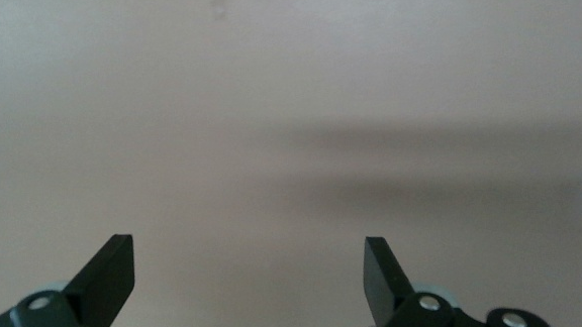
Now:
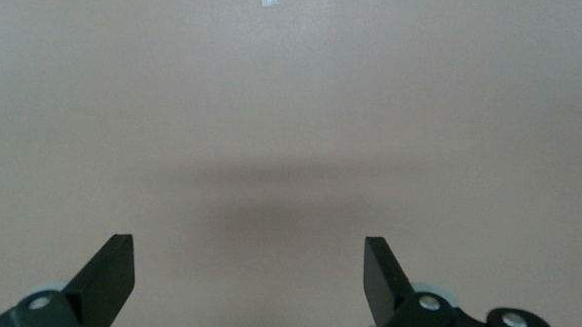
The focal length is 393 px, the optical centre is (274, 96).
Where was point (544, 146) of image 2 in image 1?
[547, 212]
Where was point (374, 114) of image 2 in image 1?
[332, 153]
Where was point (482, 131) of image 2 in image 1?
[464, 185]
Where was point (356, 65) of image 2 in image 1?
[312, 95]
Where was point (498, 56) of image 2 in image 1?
[490, 94]
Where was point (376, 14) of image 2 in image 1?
[336, 38]
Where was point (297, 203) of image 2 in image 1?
[246, 241]
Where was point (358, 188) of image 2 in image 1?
[312, 233]
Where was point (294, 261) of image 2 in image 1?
[243, 301]
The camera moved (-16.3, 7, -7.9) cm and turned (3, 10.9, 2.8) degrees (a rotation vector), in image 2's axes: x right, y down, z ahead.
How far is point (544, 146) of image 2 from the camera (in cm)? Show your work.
Match in image 1: (547, 212)
Lens distortion: small
With the camera's turn undone = (547, 212) rotated by (-3, -10.9, -2.8) degrees = (456, 211)
Parallax in x = 456 - 544 = -88 px
Pixels from centre = 456 - 274 = 182 px
Depth = (focal length × move right - pixels from centre × move ahead) / parallax = (393 × (-16.3) - 182 × (-7.9)) / (-88) = (-6405.9 - (-1437.8)) / (-88) = -4968.1 / (-88) = 56.5 cm
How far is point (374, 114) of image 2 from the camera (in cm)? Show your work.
Match in image 1: (332, 153)
Lens distortion: small
With the camera's turn undone = (332, 153) rotated by (-3, -10.9, -2.8) degrees = (260, 172)
Parallax in x = 260 - 374 = -114 px
Pixels from centre = 260 - 274 = -14 px
Depth = (focal length × move right - pixels from centre × move ahead) / parallax = (393 × (-16.3) - (-14) × (-7.9)) / (-114) = (-6405.9 - 110.6) / (-114) = -6516.5 / (-114) = 57.2 cm
